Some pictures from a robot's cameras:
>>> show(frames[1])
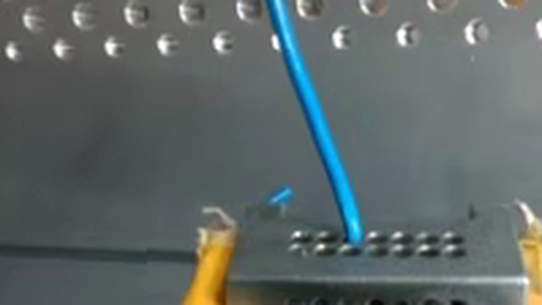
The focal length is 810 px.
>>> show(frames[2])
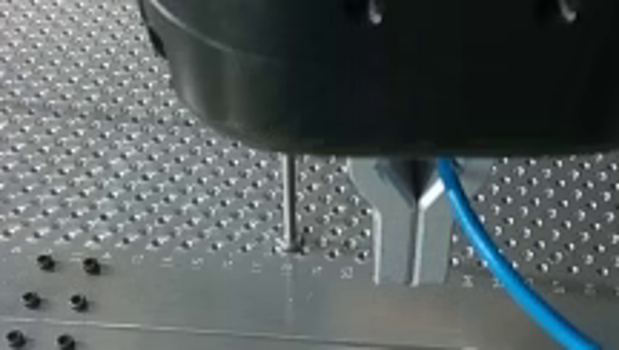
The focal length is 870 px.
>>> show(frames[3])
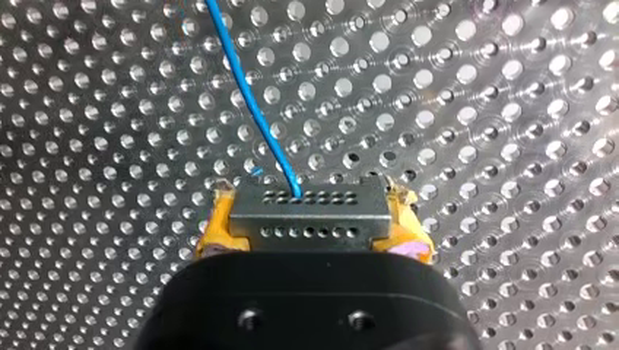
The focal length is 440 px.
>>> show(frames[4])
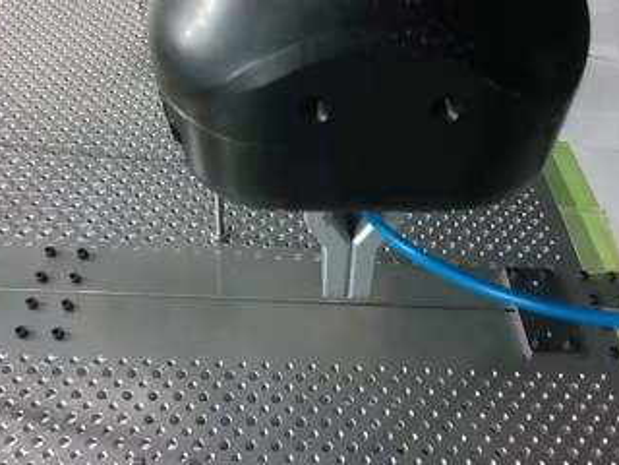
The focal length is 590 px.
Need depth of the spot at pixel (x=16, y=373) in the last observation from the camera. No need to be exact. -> approximately 47 cm
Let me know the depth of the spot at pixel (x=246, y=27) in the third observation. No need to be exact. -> approximately 23 cm
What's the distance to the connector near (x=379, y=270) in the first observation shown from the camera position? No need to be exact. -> approximately 11 cm
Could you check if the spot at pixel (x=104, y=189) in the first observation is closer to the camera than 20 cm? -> no
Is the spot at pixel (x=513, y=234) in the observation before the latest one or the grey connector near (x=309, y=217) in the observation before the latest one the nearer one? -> the grey connector near (x=309, y=217) in the observation before the latest one
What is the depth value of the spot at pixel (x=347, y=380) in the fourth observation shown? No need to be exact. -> approximately 50 cm
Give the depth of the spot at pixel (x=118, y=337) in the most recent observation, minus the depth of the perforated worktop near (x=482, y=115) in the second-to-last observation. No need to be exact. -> 29 cm
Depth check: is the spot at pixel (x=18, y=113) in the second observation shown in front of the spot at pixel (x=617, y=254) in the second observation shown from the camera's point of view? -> no
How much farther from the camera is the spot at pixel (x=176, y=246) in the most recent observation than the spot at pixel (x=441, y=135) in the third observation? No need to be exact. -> 36 cm
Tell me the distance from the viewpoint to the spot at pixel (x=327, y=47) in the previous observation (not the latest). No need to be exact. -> approximately 22 cm
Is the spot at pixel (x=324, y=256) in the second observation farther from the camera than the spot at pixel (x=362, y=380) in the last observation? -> yes
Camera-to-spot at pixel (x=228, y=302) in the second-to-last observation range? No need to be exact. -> approximately 8 cm
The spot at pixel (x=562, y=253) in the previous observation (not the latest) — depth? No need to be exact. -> approximately 23 cm
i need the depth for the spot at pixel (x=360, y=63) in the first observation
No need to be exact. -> approximately 24 cm
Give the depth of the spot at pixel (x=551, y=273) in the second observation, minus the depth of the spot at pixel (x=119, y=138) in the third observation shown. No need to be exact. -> 30 cm
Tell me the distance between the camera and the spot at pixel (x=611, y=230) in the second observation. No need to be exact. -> approximately 60 cm
